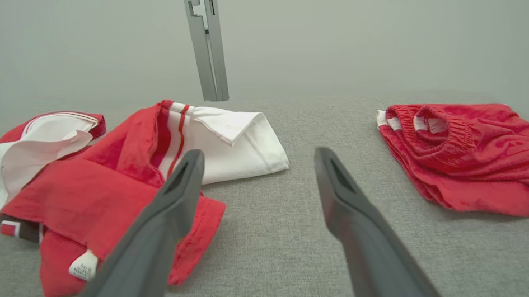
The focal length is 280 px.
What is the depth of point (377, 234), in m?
0.07
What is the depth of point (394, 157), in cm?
29.2
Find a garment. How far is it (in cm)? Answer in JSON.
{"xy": [73, 211], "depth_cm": 20.5}
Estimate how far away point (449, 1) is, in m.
0.64
